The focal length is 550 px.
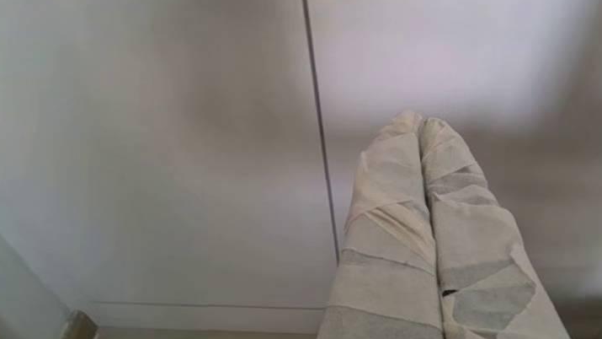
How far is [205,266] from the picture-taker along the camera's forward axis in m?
0.87

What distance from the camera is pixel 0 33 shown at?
542 mm

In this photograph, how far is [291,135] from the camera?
619mm

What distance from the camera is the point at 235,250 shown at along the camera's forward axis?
824mm

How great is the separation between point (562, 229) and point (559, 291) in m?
0.18

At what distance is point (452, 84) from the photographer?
53.6cm

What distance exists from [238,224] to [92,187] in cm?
19.0

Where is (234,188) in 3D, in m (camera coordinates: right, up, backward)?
(-0.081, -0.024, -0.707)

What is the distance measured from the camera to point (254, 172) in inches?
26.61

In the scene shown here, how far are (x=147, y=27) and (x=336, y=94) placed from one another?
0.19 m

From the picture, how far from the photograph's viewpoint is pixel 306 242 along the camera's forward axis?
2.603 feet

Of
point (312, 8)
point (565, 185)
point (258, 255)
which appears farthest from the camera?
point (258, 255)

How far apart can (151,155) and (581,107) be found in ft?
1.59

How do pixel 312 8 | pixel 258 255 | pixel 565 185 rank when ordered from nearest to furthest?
pixel 312 8 → pixel 565 185 → pixel 258 255

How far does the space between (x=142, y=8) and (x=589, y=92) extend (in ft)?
1.43

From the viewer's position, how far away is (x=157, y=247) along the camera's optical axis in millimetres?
833

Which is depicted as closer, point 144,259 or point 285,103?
point 285,103

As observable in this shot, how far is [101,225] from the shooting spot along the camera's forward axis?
0.80 metres

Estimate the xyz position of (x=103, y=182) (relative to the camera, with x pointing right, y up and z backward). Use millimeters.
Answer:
(-242, -16, -716)

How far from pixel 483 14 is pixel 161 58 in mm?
309

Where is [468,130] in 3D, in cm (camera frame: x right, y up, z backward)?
(18.5, 4.3, -58.4)

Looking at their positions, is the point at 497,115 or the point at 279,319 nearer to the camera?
the point at 497,115

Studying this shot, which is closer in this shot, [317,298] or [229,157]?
[229,157]
